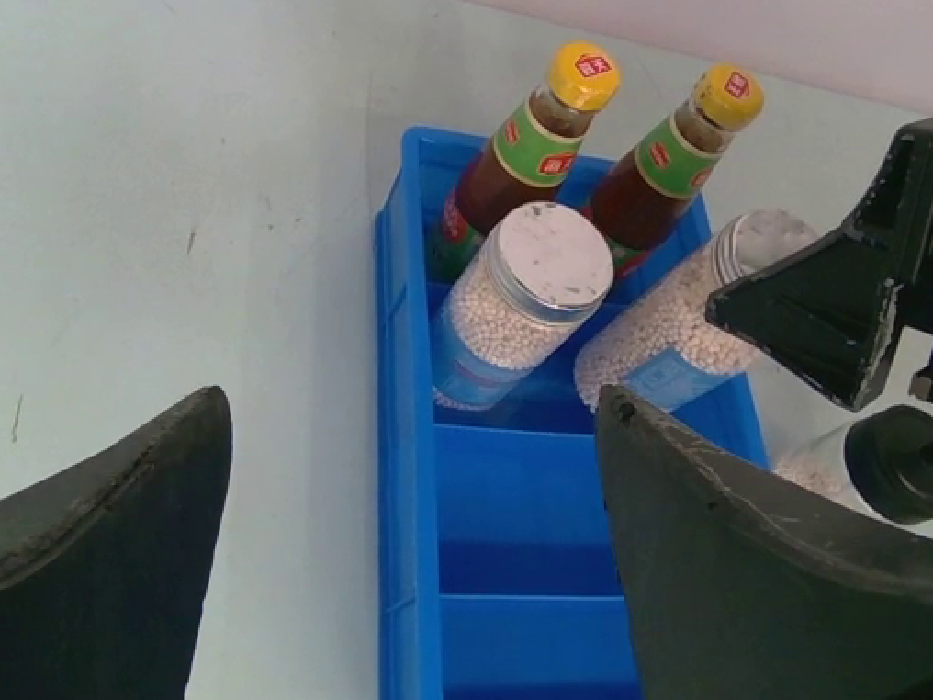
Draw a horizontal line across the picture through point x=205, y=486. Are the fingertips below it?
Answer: No
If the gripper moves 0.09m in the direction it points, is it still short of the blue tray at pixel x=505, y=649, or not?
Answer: No
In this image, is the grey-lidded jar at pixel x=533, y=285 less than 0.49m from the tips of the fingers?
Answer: Yes
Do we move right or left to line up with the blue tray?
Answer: Right
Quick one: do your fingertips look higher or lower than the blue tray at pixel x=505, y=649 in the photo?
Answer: Higher
